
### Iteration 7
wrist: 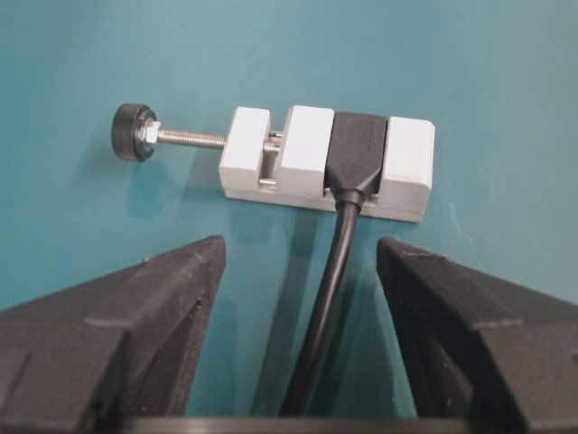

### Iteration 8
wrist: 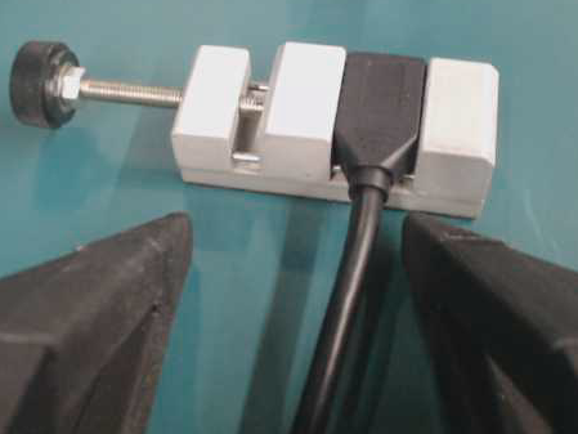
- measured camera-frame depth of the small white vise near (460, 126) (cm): 15.7
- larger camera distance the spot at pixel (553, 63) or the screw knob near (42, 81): spot at pixel (553, 63)
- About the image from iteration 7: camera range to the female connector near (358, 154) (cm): 17.3
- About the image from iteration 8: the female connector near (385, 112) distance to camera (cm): 16.2
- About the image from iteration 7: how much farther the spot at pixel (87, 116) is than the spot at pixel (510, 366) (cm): 14.6
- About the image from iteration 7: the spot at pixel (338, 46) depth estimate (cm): 23.1
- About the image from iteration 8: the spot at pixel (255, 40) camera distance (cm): 20.6
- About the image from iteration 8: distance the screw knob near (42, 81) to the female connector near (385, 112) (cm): 7.1
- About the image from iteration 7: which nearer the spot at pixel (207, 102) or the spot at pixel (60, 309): spot at pixel (60, 309)
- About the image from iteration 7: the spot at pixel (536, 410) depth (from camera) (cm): 6.5
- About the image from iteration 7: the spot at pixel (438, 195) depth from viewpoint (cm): 19.3
